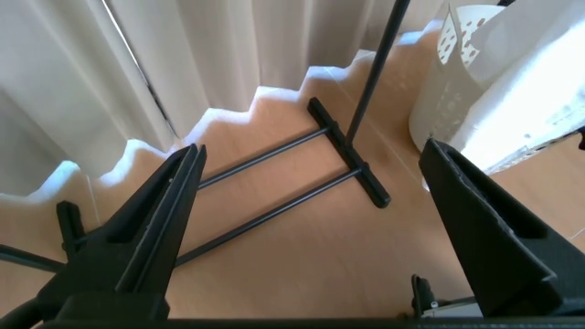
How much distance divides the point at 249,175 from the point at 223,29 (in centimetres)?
38.7

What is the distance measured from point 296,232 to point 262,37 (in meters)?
0.531

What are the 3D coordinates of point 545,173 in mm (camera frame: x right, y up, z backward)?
(781, -30, -907)

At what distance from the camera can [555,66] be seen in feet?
1.429

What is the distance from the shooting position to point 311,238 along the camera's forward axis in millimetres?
780

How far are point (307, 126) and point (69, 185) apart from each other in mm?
701

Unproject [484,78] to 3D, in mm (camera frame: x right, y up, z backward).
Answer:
(386, 168, -588)

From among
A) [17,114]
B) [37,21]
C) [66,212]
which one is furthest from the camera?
[66,212]

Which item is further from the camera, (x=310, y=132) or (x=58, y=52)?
(x=310, y=132)

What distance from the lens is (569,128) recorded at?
1.756ft

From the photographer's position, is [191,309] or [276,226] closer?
[191,309]

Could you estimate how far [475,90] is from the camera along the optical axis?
2.049 ft

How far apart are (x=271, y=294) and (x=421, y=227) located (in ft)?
1.417

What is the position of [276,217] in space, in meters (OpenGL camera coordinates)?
(-0.034, -0.143, -0.805)

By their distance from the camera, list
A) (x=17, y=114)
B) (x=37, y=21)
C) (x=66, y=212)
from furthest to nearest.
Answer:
(x=66, y=212) > (x=17, y=114) > (x=37, y=21)

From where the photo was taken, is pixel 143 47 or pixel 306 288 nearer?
pixel 143 47

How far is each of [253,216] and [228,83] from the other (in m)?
0.364

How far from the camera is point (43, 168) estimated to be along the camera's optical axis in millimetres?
757

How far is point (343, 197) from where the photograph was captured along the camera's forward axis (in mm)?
838

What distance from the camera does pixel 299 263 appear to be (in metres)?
0.747

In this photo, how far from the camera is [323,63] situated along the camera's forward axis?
1.023 metres

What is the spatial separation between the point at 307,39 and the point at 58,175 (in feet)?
2.591

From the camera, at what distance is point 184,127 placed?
84.6 centimetres
